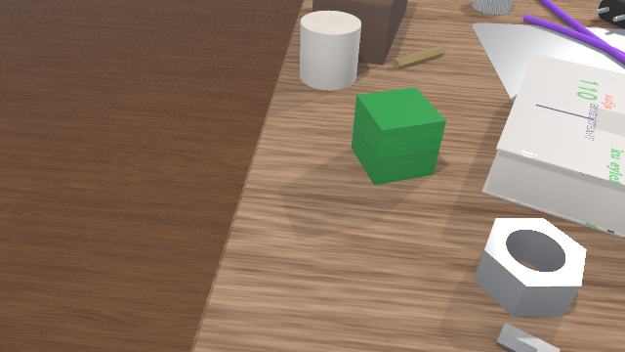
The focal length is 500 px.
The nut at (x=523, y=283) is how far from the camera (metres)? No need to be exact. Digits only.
0.2

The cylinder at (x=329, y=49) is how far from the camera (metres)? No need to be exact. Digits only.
0.3

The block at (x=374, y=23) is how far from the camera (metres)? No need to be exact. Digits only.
0.4

